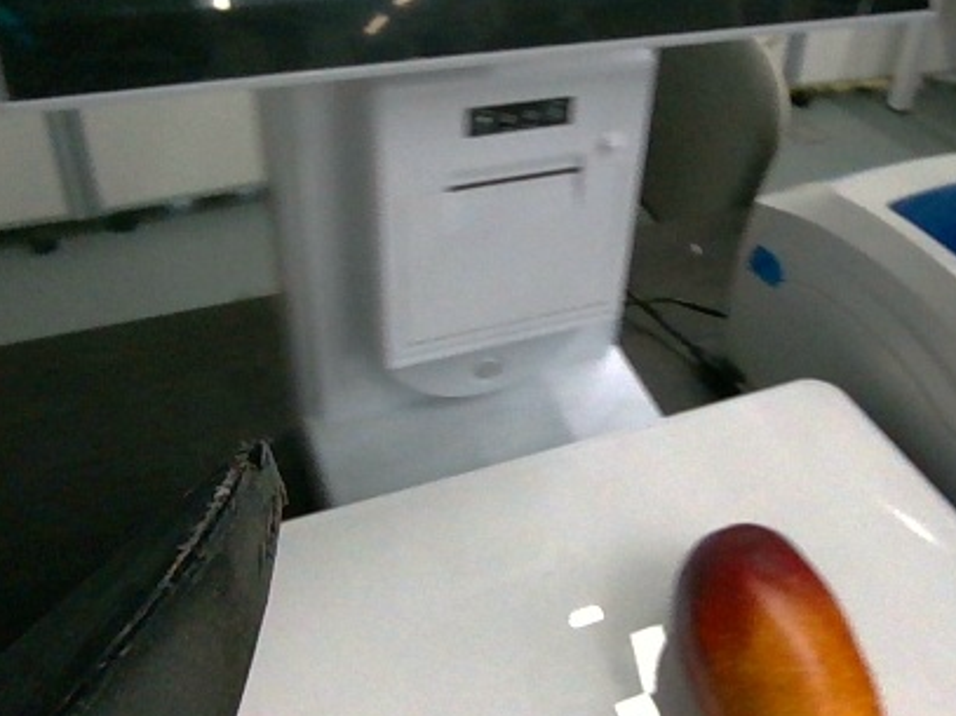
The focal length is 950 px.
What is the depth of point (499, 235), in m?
0.437
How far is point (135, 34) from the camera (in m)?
0.289
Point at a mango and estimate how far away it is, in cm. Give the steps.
Location: (781, 672)
Edge pixels: (695, 702), (853, 635)
Span in the image = √((853 − 695)² + (702 − 635)²) = 172 px
Real span ≈ 6.0 cm
Distance = focal length × real span / span in the image = 950 × 6.0 / 172 = 33.1 cm
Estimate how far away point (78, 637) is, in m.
0.071
